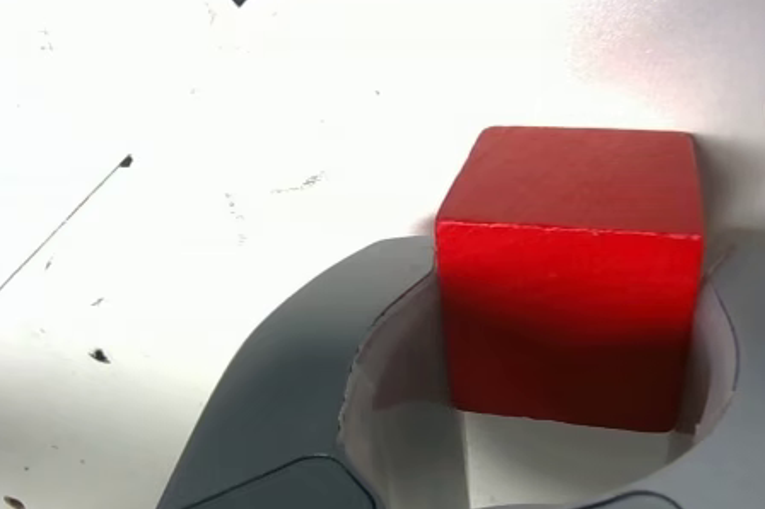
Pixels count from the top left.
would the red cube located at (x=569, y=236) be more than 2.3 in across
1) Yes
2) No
2
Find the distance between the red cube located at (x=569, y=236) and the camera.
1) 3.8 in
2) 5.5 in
1
